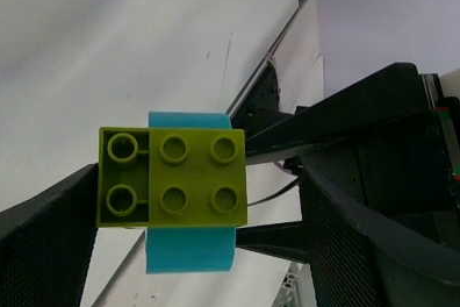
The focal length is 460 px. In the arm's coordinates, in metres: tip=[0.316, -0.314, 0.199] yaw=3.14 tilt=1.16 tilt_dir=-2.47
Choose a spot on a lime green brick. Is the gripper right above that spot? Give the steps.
Lime green brick: pixel (198, 165)
Where the gripper would land: (199, 173)
Error right in the image ≈ -0.008 m
Error up in the image ≈ 0.006 m
Image right, in the arm's axes = (cos(yaw), sin(yaw)) = (cos(3.14), sin(3.14)) = (-1.000, 0.002)
Image up, in the arm's axes = (-sin(yaw), cos(yaw)) = (-0.002, -1.000)
Move = error right × image right + error up × image up = -0.008 × (-1.000, 0.002) + 0.006 × (-0.002, -1.000) = (0.008, -0.006) m
Target = tip + move = (0.316, -0.314) + (0.008, -0.006) = (0.324, -0.320) m
Length of the move = √(0.008² + (-0.006)²) = 0.010 m
Lined up (within 0.02 m)? 0.010 < 0.02, so yes
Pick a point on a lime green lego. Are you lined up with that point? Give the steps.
Lime green lego: pixel (164, 177)
Where the gripper would land: (199, 173)
Error right in the image ≈ -0.016 m
Error up in the image ≈ 0.003 m
Image right, in the arm's axes = (cos(yaw), sin(yaw)) = (cos(3.14), sin(3.14)) = (-1.000, 0.002)
Image up, in the arm's axes = (-sin(yaw), cos(yaw)) = (-0.002, -1.000)
Move = error right × image right + error up × image up = -0.016 × (-1.000, 0.002) + 0.003 × (-0.002, -1.000) = (0.016, -0.003) m
Target = tip + move = (0.316, -0.314) + (0.016, -0.003) = (0.332, -0.317) m
Length of the move = √(0.016² + (-0.003)²) = 0.016 m
Lined up (within 0.02 m)? 0.016 < 0.02, so yes
